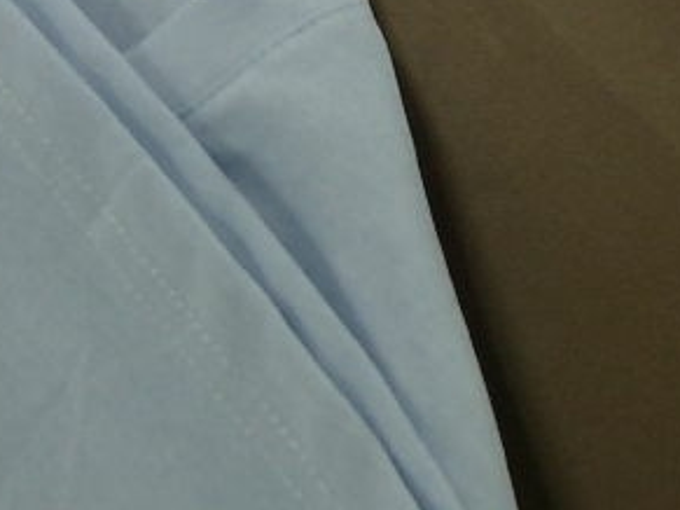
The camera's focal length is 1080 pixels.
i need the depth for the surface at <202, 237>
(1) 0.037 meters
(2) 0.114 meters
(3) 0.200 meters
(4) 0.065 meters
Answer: (3) 0.200 meters
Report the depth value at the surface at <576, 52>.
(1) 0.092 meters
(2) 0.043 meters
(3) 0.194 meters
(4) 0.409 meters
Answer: (3) 0.194 meters
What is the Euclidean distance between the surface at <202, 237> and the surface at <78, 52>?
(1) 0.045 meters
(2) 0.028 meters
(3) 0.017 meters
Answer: (1) 0.045 meters
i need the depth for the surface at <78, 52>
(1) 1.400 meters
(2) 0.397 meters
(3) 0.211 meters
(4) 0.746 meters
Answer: (3) 0.211 meters
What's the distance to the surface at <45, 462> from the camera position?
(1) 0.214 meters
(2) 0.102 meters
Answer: (1) 0.214 meters
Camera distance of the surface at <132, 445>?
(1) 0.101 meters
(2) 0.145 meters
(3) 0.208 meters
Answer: (3) 0.208 meters
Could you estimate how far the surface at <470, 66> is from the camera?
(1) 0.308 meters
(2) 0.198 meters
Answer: (2) 0.198 meters
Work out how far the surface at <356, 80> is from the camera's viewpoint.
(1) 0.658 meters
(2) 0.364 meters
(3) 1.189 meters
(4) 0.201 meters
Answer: (4) 0.201 meters
